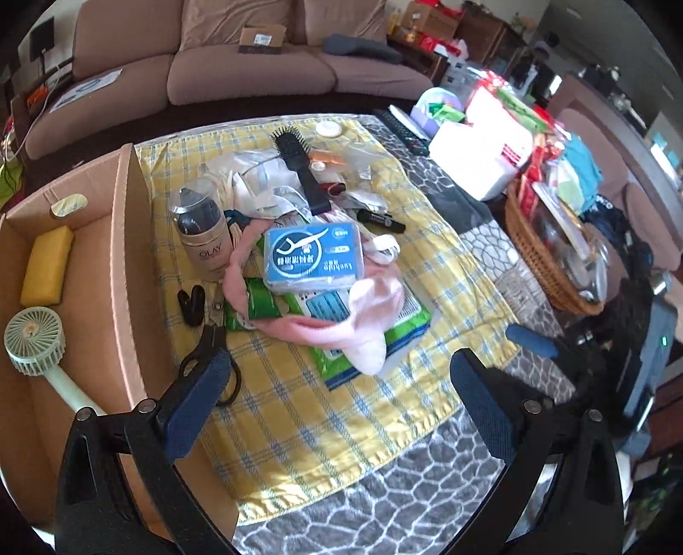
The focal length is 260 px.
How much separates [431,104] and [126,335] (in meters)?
0.67

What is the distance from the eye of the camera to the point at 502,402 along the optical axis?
0.211ft

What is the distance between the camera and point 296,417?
204 millimetres

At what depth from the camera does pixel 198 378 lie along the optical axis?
0.08 meters

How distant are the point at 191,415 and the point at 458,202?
0.50 meters

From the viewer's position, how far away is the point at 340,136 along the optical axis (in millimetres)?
450

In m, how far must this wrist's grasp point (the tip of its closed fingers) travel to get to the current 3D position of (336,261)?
0.11

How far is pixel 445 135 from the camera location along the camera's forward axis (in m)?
0.45

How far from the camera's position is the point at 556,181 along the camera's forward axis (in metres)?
0.40

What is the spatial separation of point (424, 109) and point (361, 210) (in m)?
0.42

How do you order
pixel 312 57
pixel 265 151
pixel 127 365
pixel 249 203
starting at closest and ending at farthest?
pixel 127 365 < pixel 249 203 < pixel 265 151 < pixel 312 57

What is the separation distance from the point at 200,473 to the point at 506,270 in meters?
0.48

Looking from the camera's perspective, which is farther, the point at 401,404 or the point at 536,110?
the point at 536,110

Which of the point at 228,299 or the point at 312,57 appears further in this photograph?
the point at 312,57

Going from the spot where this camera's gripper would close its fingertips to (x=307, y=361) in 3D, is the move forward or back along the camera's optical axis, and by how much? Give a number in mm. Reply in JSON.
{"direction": "forward", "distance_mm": 104}

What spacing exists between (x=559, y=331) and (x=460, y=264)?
0.26m

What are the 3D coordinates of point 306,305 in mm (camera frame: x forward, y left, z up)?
(247, 31, -29)

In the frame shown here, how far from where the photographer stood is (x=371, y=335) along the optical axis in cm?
22.8

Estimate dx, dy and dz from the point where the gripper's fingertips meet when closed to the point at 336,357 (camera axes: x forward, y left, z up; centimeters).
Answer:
(10.4, 0.3, -4.1)

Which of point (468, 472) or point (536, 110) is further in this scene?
point (536, 110)

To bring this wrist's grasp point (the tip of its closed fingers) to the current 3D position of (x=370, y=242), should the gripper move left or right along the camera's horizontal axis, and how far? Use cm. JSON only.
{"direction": "right", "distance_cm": 3.1}

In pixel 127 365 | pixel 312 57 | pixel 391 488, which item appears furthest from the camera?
pixel 312 57

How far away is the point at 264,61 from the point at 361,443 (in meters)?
1.06

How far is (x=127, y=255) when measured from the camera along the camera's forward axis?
14.5cm

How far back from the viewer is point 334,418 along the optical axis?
212mm

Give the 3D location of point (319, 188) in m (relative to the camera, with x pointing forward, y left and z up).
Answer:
(0.278, 0.023, 0.096)

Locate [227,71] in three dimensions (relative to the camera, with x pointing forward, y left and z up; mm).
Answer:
(620, 371, 674)
